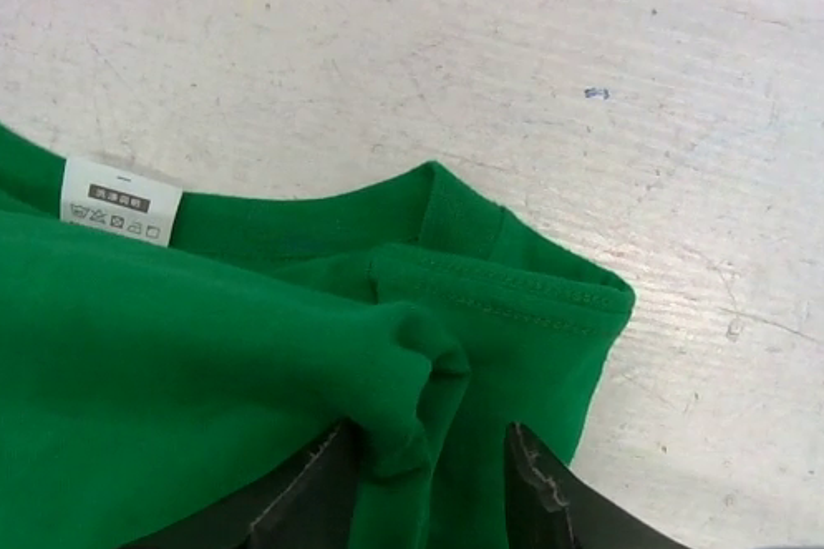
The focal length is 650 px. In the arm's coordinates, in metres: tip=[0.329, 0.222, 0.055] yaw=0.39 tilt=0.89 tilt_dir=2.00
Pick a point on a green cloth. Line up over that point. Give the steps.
Green cloth: pixel (115, 378)
Going straight down, the gripper lands at: (433, 434)
Gap right in the picture ≈ -0.079 m
Gap up in the picture ≈ 0.013 m
Picture right, in the arm's axes = (cos(yaw), sin(yaw)) = (cos(0.39), sin(0.39)) = (0.925, 0.380)
Picture up, in the arm's axes = (-sin(yaw), cos(yaw)) = (-0.380, 0.925)
Move = gap right × picture right + gap up × picture up = -0.079 × (0.925, 0.380) + 0.013 × (-0.380, 0.925) = (-0.078, -0.018) m
Goal = tip + move = (0.329, 0.222) + (-0.078, -0.018) = (0.251, 0.204) m
Length of the move = √((-0.078)² + (-0.018)²) = 0.080 m
Lined up to begin with (within 0.02 m)? 0.080 ≥ 0.02, so no
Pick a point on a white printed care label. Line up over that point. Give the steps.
White printed care label: pixel (108, 199)
Going straight down, the gripper lands at: (433, 434)
Gap right in the picture ≈ -0.090 m
Gap up in the picture ≈ 0.062 m
Picture right, in the arm's axes = (cos(yaw), sin(yaw)) = (cos(0.39), sin(0.39)) = (0.925, 0.380)
Picture up, in the arm's axes = (-sin(yaw), cos(yaw)) = (-0.380, 0.925)
Move = gap right × picture right + gap up × picture up = -0.090 × (0.925, 0.380) + 0.062 × (-0.380, 0.925) = (-0.107, 0.023) m
Goal = tip + move = (0.329, 0.222) + (-0.107, 0.023) = (0.222, 0.245) m
Length of the move = √((-0.107)² + 0.023²) = 0.109 m
Lined up to begin with (within 0.02 m)? 0.109 ≥ 0.02, so no
